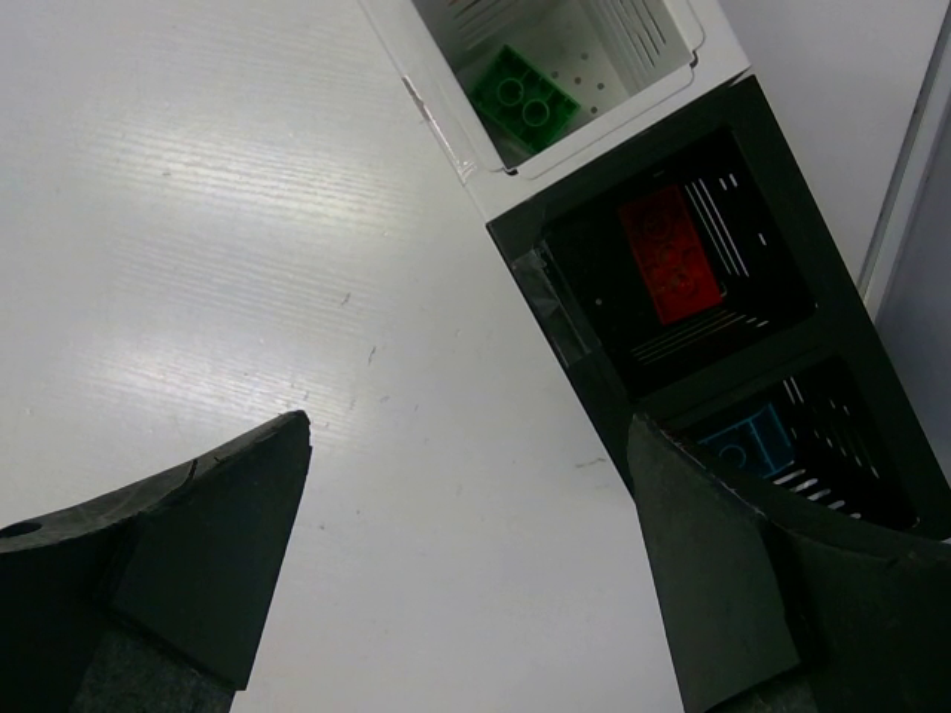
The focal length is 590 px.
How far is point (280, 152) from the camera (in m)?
0.34
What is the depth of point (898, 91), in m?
0.31
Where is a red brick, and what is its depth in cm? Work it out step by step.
Position in the image: (667, 253)
Endpoints: (646, 196), (693, 314)
Size in the image = √((693 − 646)² + (314 − 196)²) = 127 px
Actual size ≈ 6.3 cm
Distance = focal length × actual size / size in the image = 590 × 6.3 / 127 = 29.3 cm
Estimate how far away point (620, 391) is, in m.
0.22
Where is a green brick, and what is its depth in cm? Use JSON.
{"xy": [522, 95], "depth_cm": 28.4}
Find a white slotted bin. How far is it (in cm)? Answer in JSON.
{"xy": [609, 118], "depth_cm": 20.5}
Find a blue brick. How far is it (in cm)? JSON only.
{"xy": [751, 438], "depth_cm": 28.5}
